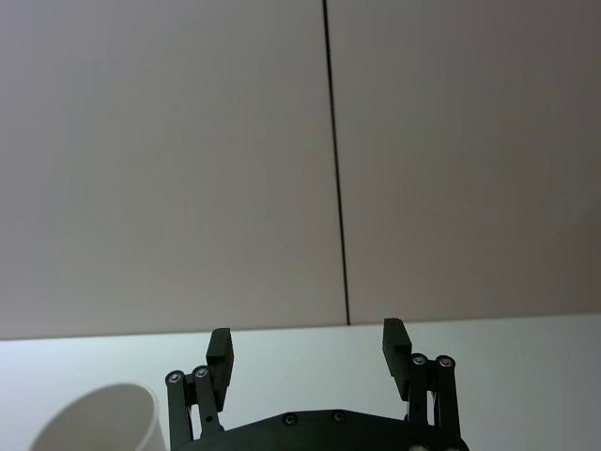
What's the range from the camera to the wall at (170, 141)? 42.1 cm
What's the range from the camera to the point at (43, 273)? 52.6 cm
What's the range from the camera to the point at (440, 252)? 43.3 cm
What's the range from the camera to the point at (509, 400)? 42.1 cm
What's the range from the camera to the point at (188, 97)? 39.7 cm
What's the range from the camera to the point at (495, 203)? 40.1 cm
